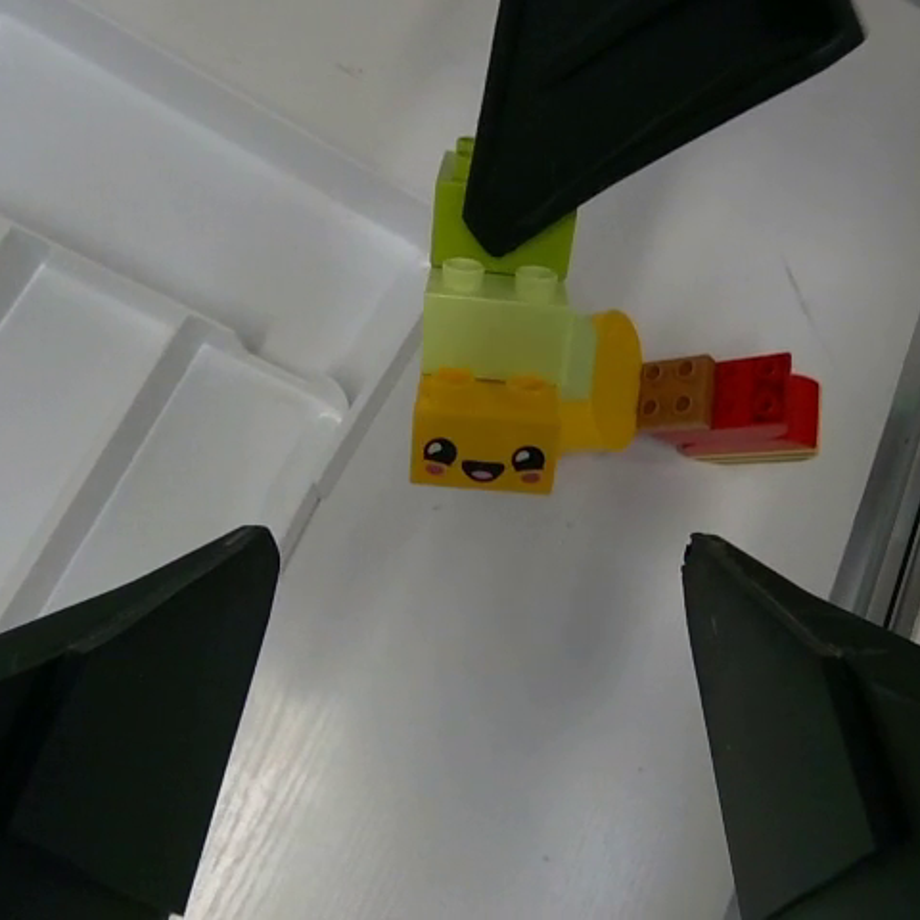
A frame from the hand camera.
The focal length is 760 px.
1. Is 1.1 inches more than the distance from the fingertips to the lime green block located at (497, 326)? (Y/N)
N
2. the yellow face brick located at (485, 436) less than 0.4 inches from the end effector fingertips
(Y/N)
N
